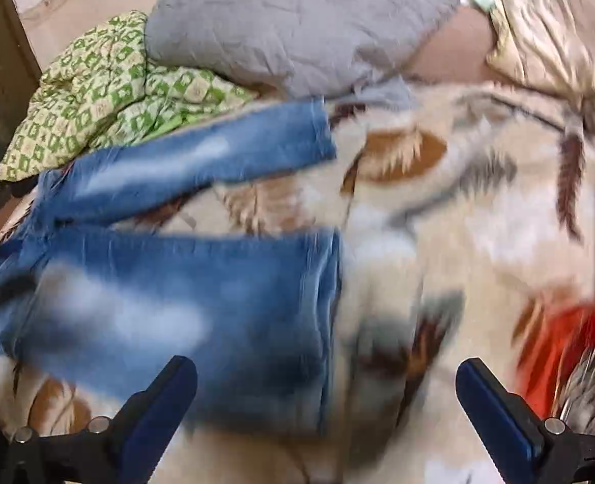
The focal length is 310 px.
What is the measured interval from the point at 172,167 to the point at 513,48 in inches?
23.79

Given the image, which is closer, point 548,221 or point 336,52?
point 548,221

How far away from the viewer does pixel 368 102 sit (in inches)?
16.98

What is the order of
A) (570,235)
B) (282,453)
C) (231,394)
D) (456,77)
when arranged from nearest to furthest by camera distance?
(282,453) → (231,394) → (570,235) → (456,77)

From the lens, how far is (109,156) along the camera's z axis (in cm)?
44.9

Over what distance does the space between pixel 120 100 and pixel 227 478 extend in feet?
2.02

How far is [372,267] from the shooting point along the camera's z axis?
0.20 meters

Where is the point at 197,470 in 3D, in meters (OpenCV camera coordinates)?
(-0.075, 0.158, 0.170)

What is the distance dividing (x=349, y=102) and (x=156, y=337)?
401 mm

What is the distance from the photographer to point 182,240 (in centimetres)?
29.9

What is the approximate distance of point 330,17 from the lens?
1.245 feet

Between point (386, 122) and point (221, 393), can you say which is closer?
point (221, 393)

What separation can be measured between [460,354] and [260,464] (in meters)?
0.16

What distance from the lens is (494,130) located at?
35.0cm

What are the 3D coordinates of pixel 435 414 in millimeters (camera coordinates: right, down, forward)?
(90, 113, 169)

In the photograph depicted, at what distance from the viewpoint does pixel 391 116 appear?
0.40 meters

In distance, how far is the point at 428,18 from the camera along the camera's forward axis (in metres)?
0.40

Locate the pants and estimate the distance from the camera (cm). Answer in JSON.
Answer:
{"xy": [197, 294], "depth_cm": 26.2}
